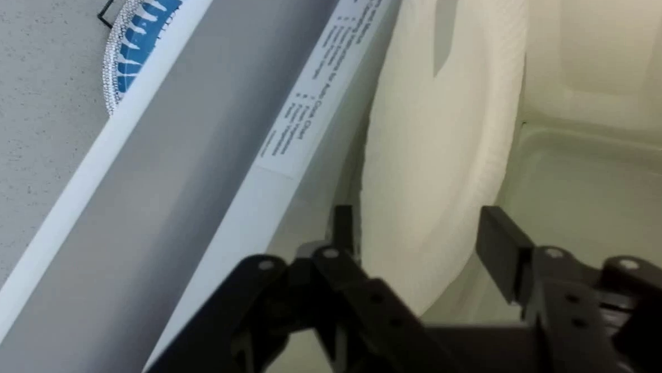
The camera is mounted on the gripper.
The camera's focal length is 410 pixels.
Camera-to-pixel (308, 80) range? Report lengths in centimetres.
19.0

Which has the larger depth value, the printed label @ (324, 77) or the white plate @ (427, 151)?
white plate

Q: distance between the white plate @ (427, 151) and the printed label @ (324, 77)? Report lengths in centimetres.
7.8

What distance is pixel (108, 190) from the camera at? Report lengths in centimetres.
15.5

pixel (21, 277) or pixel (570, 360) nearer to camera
pixel (570, 360)

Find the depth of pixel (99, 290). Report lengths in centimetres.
16.1

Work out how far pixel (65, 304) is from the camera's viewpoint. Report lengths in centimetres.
15.3

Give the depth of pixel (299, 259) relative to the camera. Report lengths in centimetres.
13.0

